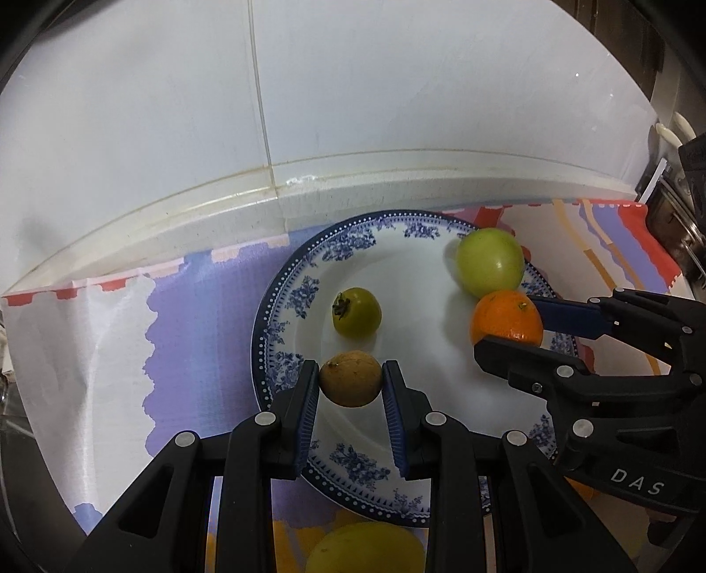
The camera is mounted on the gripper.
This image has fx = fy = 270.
How far does the small brown round fruit at (351, 384) lie from the point of view of this shot? Answer in a sentence.
The small brown round fruit at (351, 384) sits about 10.7 cm away.

Depth reading at the white tiled wall at (353, 88)? Answer in a sentence.
The camera is 13.6 cm from the white tiled wall at (353, 88).

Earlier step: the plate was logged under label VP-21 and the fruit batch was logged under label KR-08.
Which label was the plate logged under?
Label VP-21

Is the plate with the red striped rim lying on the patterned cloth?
The plate on the cloth has a dark blue rim with blue floral patterns, not a red striped one.

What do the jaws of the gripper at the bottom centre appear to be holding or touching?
They appear to be holding a small round brown fruit.

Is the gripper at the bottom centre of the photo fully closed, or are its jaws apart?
Its jaws are partly open, with a gap between the tips.

